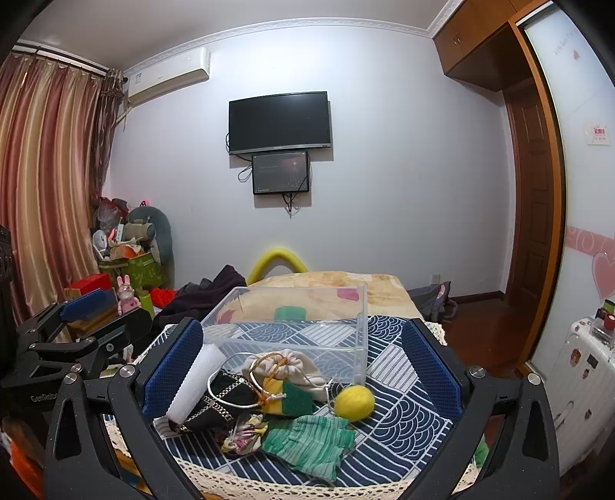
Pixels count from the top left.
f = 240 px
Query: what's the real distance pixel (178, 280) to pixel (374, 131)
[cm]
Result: 198.2 centimeters
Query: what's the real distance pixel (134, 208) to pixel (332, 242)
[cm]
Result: 175.9 centimeters
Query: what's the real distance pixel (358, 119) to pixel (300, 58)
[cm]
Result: 70.1 centimeters
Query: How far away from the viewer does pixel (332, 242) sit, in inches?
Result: 67.7 inches
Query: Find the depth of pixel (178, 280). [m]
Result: 1.872 meters
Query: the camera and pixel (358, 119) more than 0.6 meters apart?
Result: Yes
